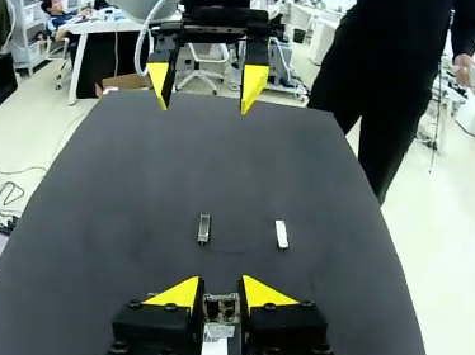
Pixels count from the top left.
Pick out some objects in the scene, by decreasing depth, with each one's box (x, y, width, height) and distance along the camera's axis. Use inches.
white desk: [287, 3, 33, 27]; 171.1 in
white desk: [310, 16, 30, 50]; 127.9 in
white office chair: [177, 43, 53, 52]; 91.5 in
white office chair: [44, 37, 28, 53]; 89.7 in
cardboard box: [102, 74, 50, 21]; 80.2 in
white desk: [61, 19, 81, 86]; 68.5 in

